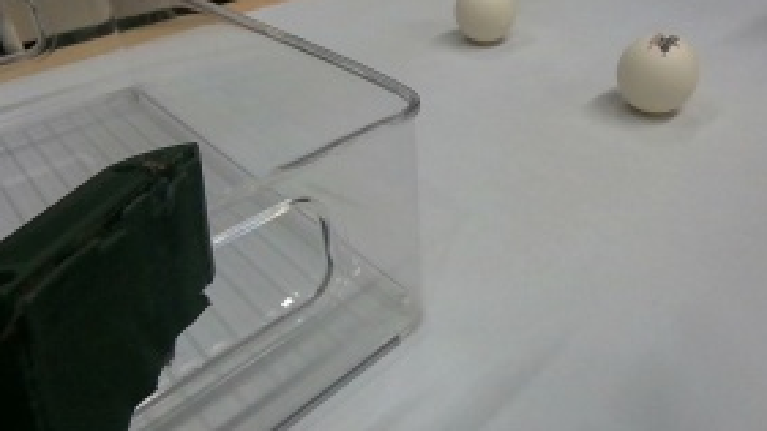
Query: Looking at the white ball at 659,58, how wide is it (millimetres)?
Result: 38 millimetres.
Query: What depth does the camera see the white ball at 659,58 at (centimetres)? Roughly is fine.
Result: 29 centimetres.
